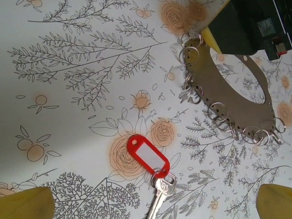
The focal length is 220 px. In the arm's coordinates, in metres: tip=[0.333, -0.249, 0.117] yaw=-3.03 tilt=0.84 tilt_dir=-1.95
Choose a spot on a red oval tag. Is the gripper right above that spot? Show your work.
Red oval tag: at (148, 156)
Spot straight below the gripper: (98, 186)
Offset right in the image ~ 0.044 m
Offset up in the image ~ 0.026 m
Image right, in the arm's axes = (cos(yaw), sin(yaw)) = (cos(-3.03), sin(-3.03)) = (-0.994, -0.111)
Image up, in the arm's axes = (-sin(yaw), cos(yaw)) = (0.111, -0.994)
Move = offset right * image right + offset up * image up = 0.044 * (-0.994, -0.111) + 0.026 * (0.111, -0.994) = (-0.041, -0.031) m
New position = tip + move = (0.333, -0.249) + (-0.041, -0.031) = (0.292, -0.280) m
Distance to move = sqrt((-0.041)**2 + (-0.031)**2) = 0.051 m
Lined up (within 0.02 m)? 0.051 >= 0.02, so no
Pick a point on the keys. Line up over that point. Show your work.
Keys: at (160, 196)
Spot straight below the gripper: (98, 186)
Offset right in the image ~ 0.059 m
Offset up in the image ~ -0.011 m
Image right, in the arm's axes = (cos(yaw), sin(yaw)) = (cos(-3.03), sin(-3.03)) = (-0.994, -0.111)
Image up, in the arm's axes = (-sin(yaw), cos(yaw)) = (0.111, -0.994)
Move = offset right * image right + offset up * image up = 0.059 * (-0.994, -0.111) + (-0.011) * (0.111, -0.994) = (-0.060, 0.004) m
New position = tip + move = (0.333, -0.249) + (-0.060, 0.004) = (0.273, -0.245) m
Distance to move = sqrt((-0.060)**2 + 0.004**2) = 0.060 m
Lined up before moving (within 0.02 m)? 0.060 >= 0.02, so no
